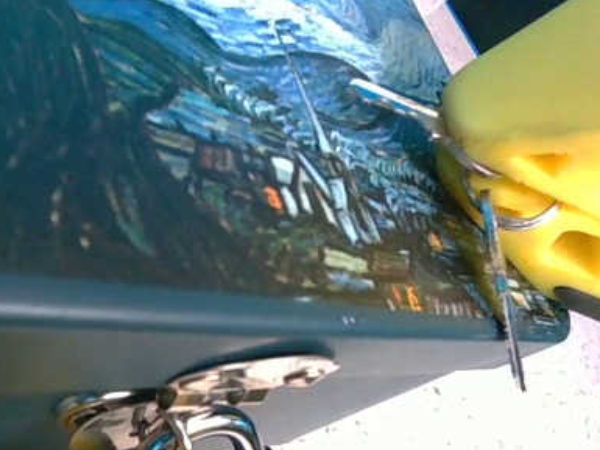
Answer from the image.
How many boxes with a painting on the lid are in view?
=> Just one.
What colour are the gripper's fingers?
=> The gripper's fingers are yellow.
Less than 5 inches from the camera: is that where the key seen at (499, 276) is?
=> Yep.
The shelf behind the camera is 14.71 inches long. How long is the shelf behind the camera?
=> 14.71 inches
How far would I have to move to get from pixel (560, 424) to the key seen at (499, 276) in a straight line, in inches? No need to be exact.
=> 10 inches.
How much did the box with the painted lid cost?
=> Can't tell from the photo.
